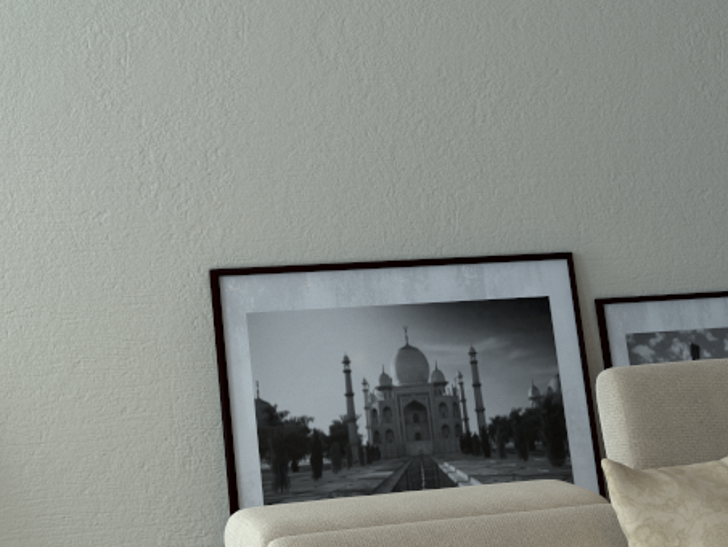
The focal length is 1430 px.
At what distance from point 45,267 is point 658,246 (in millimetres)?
1984

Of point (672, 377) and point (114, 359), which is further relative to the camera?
point (114, 359)

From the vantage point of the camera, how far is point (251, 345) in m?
4.17

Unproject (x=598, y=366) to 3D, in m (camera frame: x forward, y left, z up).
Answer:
(4.66, -0.73, -0.29)

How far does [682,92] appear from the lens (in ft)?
15.6

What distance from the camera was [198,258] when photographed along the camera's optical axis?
4.16 metres

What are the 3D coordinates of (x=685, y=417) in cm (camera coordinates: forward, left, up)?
(301, -64, -29)

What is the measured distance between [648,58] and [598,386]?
195cm

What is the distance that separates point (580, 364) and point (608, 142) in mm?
716

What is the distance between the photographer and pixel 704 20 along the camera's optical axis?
4782 millimetres

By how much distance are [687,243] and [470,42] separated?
986mm

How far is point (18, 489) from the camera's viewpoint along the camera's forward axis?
3.99m

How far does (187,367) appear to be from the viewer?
4.16 m

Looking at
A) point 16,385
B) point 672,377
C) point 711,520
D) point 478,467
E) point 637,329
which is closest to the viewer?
point 711,520

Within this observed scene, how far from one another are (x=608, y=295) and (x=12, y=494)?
6.45 feet

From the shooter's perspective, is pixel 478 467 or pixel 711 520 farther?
pixel 478 467

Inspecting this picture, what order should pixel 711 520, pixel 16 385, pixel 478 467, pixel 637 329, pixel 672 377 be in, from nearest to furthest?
pixel 711 520 < pixel 672 377 < pixel 16 385 < pixel 478 467 < pixel 637 329

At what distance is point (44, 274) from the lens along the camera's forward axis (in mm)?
3996

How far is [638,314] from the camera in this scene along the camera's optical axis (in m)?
4.68

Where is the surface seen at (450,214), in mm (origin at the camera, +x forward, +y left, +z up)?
(4461, -265, 183)

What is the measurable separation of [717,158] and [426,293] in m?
1.14

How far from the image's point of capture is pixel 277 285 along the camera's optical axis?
4.23 meters

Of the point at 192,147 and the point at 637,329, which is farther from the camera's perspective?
the point at 637,329
